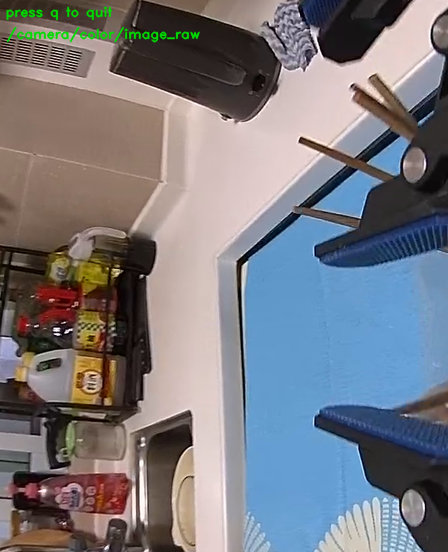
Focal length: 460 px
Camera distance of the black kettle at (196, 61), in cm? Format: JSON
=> {"estimate_cm": 60.9}
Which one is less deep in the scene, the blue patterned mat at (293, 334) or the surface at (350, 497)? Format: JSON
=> {"estimate": "surface at (350, 497)"}
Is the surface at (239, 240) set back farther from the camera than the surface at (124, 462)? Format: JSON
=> {"estimate": false}
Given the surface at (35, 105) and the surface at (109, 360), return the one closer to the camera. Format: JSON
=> {"estimate": "surface at (35, 105)"}
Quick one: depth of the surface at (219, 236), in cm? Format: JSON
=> {"estimate_cm": 77.9}
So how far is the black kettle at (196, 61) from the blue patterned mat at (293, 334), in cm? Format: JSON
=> {"estimate_cm": 40.7}
